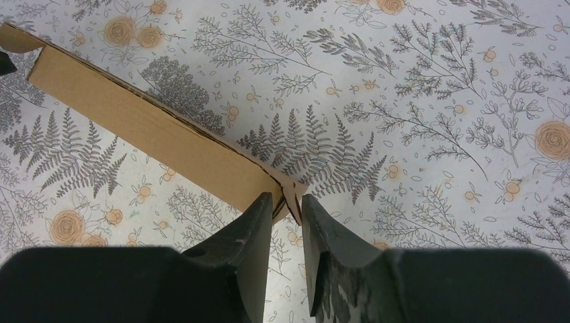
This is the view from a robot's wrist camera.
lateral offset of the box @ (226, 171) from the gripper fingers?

0.036 m left, more or less.

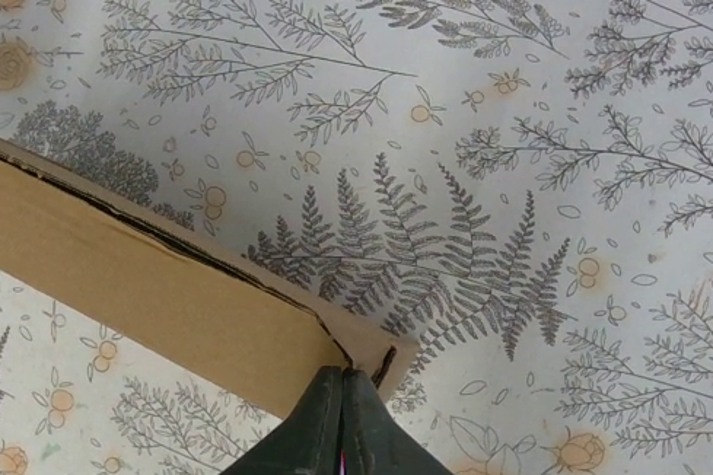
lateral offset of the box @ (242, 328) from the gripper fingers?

0.027 m left, more or less.

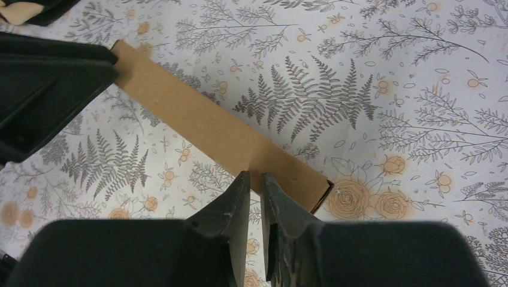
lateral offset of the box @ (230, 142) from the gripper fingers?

0.016 m left, more or less.

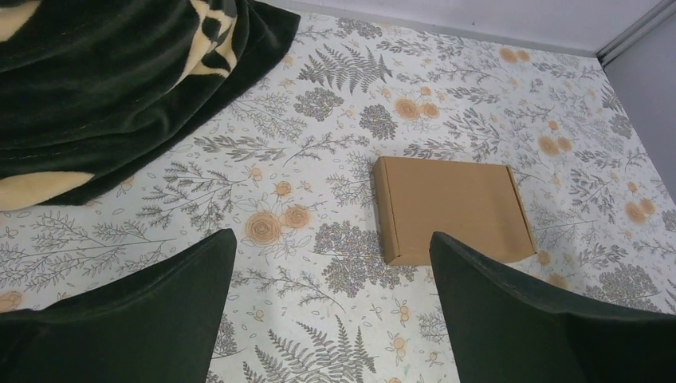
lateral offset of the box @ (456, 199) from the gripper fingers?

0.152 m right, more or less.

